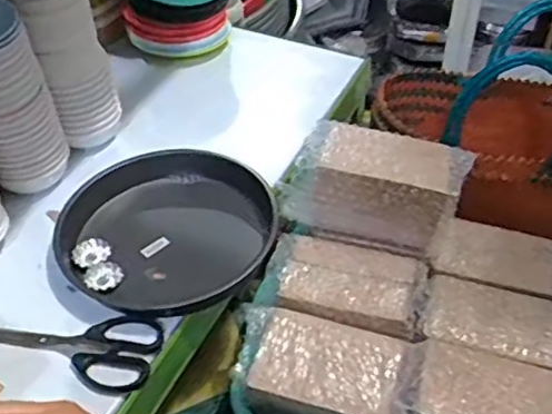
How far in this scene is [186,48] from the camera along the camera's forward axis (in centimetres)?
92.8

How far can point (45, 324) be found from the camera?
617mm

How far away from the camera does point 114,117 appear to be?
78.0 centimetres

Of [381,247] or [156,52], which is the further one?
[156,52]

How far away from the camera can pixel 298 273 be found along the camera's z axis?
0.67m

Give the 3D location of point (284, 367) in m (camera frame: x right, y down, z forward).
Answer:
(0.008, 0.148, 0.601)

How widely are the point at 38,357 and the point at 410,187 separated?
0.38 m

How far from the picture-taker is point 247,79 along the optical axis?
935 millimetres

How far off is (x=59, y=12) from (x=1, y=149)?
149 mm

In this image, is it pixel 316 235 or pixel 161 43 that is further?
pixel 161 43

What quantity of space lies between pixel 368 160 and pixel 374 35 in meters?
1.73

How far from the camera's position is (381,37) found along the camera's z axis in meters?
2.24

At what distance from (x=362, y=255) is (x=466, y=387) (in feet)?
0.55

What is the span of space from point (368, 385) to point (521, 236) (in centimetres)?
27.4

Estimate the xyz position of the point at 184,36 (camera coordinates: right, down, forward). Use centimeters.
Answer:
(-12.8, -23.8, 92.4)

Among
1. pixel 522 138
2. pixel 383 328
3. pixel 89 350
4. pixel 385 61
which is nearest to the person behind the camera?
pixel 89 350

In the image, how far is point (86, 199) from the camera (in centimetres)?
69.8

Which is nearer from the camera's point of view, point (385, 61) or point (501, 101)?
point (501, 101)

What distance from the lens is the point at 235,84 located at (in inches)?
36.77

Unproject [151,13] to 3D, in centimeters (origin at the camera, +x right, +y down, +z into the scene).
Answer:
(-17.0, -26.6, 91.4)

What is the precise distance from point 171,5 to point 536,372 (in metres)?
0.66

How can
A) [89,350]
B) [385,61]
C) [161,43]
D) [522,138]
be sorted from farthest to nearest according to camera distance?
1. [385,61]
2. [522,138]
3. [161,43]
4. [89,350]

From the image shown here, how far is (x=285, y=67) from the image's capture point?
36.82 inches
